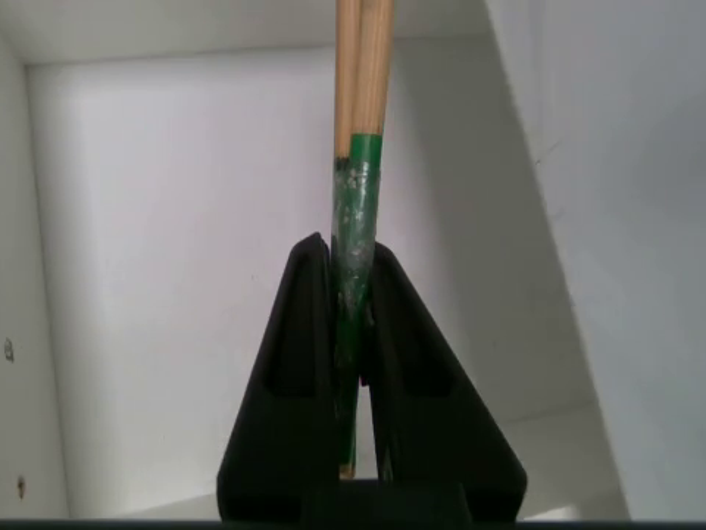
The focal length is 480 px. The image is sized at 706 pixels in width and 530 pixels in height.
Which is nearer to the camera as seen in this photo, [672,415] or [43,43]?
[672,415]

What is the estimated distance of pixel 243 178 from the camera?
0.316 meters

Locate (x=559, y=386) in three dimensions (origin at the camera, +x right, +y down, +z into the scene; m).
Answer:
(0.140, 0.084, 0.337)

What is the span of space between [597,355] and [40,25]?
327mm

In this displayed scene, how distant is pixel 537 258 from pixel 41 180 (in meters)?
0.339

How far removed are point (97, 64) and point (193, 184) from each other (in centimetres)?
10.6

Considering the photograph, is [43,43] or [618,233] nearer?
[618,233]

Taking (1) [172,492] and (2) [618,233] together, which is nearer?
(2) [618,233]

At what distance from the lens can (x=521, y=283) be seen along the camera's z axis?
0.345 metres

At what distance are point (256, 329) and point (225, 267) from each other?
0.045 meters

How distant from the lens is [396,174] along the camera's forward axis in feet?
1.115

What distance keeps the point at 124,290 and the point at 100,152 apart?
0.308ft

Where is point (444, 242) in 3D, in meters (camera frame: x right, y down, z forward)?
(0.062, -0.016, 0.339)

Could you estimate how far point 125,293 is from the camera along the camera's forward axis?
28.4 centimetres

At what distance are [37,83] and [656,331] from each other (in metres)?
0.355

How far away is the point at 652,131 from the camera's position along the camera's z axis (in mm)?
124

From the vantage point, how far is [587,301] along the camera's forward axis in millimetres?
151

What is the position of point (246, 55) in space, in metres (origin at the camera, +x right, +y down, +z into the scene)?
(-0.077, -0.149, 0.331)

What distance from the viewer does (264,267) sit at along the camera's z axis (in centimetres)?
30.8

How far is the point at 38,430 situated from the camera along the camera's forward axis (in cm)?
22.8

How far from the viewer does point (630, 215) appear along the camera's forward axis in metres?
0.133
